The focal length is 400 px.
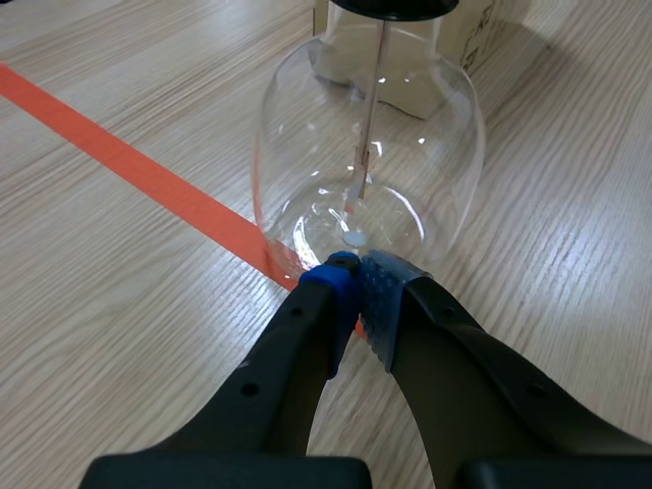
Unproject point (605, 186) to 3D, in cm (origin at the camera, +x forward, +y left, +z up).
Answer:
(23.5, -16.4, 3.9)

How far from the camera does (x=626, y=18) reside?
35.7 centimetres

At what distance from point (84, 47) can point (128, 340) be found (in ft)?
0.824

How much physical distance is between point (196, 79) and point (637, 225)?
0.952 ft

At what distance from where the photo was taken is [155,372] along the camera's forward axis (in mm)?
164

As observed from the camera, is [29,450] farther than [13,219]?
No

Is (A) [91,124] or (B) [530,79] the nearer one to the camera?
(A) [91,124]

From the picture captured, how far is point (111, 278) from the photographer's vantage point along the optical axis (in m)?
0.188

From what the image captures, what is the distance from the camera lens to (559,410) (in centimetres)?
7.2

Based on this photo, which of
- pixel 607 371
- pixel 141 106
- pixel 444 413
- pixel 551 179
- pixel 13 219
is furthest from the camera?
pixel 141 106

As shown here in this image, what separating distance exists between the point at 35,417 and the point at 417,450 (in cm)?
14.7

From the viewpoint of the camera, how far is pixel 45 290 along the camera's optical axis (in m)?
0.183

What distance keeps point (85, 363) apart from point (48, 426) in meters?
0.025

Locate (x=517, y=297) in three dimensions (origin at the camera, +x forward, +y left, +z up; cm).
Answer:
(19.0, -8.9, -2.1)

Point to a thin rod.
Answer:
(373,91)

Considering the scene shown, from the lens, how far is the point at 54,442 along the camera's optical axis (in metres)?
0.148

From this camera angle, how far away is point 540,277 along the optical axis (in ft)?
0.647

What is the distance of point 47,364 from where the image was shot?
0.164 meters
